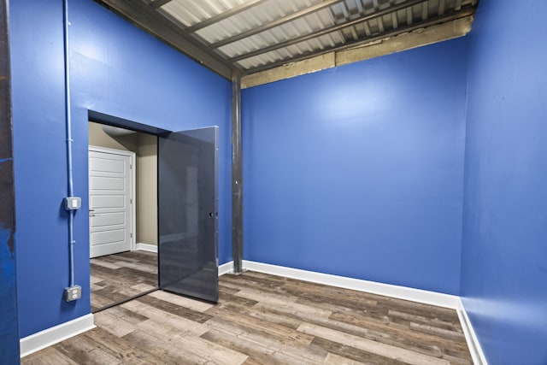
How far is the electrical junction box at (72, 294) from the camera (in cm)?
210.0
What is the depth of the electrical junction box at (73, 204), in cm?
210.5
